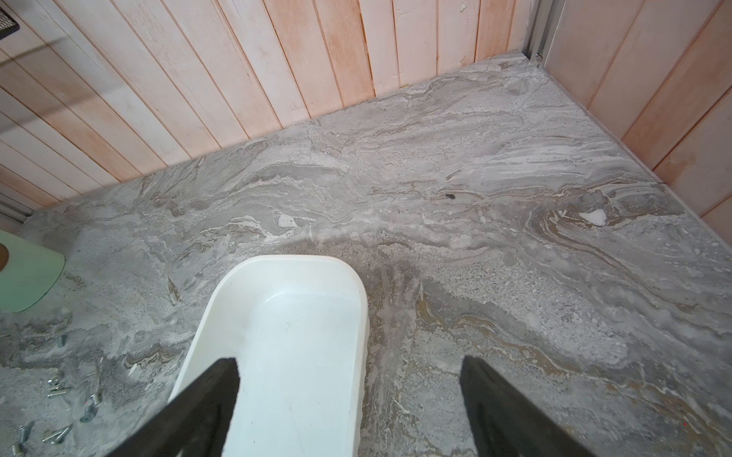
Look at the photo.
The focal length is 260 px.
Find the distance between the point at (479,95) and the camera. (in centimeters) Roughly is fine. 41
How far does the camera sit from the point at (587,127)? (in centimeters) Roughly is fine. 32
Is it the point at (534,150) or the point at (562,288) that's farther from the camera? point at (534,150)
Depth to the point at (407,346), please. (in centimeters) Roughly is fine. 25
